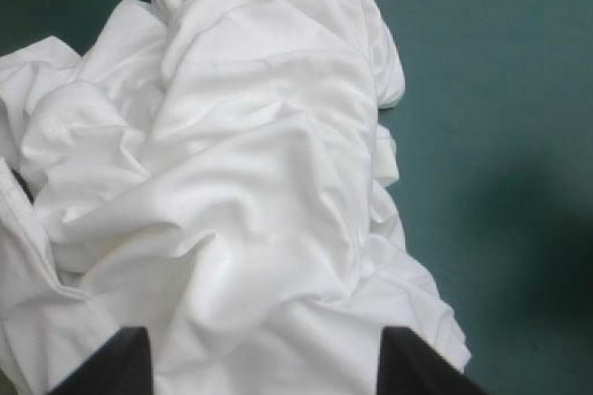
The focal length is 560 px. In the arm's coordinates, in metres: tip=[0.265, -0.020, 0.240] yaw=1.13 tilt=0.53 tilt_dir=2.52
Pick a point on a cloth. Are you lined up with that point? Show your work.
Cloth: pixel (204, 159)
Where the gripper would land: (241, 340)
Offset right in the picture: about -0.014 m
Offset up in the picture: about 0.072 m
Picture right, in the arm's axes = (cos(yaw), sin(yaw)) = (cos(1.13), sin(1.13)) = (0.427, 0.904)
Picture up, in the arm's axes = (-sin(yaw), cos(yaw)) = (-0.904, 0.427)
Move = offset right * picture right + offset up * picture up = -0.014 * (0.427, 0.904) + 0.072 * (-0.904, 0.427) = (-0.071, 0.018) m
Target = tip + move = (0.265, -0.020) + (-0.071, 0.018) = (0.194, -0.002) m
Length of the move = sqrt((-0.071)^2 + 0.018^2) = 0.073 m
Lined up (within 0.02 m)? 0.073 >= 0.02, so no
